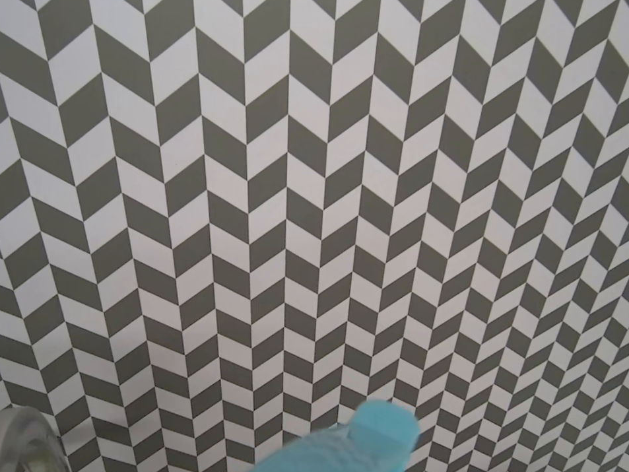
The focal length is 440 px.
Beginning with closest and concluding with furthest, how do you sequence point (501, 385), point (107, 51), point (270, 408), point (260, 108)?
1. point (107, 51)
2. point (260, 108)
3. point (270, 408)
4. point (501, 385)

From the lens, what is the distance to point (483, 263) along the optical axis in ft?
1.124

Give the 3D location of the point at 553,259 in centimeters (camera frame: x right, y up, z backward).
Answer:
(17.8, -1.9, -35.6)

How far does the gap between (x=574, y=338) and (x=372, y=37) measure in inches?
11.66

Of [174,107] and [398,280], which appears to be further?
[398,280]

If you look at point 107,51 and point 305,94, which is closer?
point 107,51

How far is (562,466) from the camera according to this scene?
468mm

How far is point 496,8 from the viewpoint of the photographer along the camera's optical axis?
274 mm

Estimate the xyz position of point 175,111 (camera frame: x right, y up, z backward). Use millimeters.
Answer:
(-77, 63, -248)

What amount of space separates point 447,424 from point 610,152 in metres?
0.237

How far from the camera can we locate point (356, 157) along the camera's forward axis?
0.286 metres

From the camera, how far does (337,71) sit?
26.4cm

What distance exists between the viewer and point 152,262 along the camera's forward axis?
0.900 feet

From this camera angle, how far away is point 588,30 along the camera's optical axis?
0.961ft

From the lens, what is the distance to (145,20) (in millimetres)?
228

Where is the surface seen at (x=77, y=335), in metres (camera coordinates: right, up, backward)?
(-0.161, -0.064, -0.279)

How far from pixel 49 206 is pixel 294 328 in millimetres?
177

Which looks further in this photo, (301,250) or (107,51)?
(301,250)

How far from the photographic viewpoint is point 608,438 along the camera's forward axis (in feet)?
1.531

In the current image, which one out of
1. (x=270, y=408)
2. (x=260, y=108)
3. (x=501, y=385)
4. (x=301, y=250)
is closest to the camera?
(x=260, y=108)

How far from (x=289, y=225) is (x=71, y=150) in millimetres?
135

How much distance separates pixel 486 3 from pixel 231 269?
0.203m

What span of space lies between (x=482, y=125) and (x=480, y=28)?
5.2 centimetres
